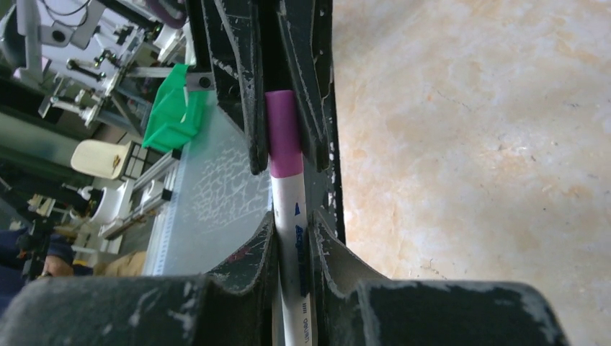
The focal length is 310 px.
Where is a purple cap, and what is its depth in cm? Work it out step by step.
Pixel: (285, 147)
Opposite edges: (280, 91), (287, 176)
Apparent size = √((287 - 280)² + (176 - 91)²) = 85 px
Actual size ≈ 3.0 cm
Distance from the camera = focal length × actual size / apparent size = 310 × 3.0 / 85 = 10.9 cm
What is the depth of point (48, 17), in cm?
66.0
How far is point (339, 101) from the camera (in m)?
0.448
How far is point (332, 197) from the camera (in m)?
0.387
